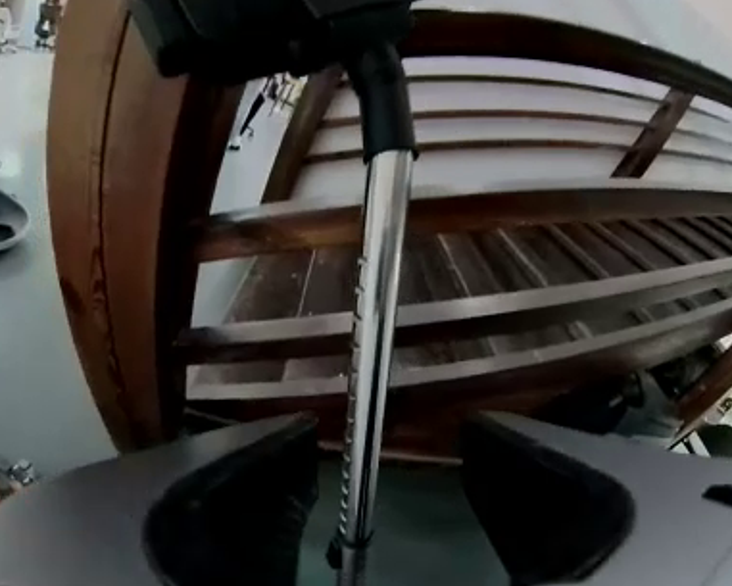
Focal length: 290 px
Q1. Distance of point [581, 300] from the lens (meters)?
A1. 0.410

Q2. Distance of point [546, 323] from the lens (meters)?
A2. 0.435

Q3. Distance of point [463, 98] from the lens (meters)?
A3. 1.322

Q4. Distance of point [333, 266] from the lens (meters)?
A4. 1.238

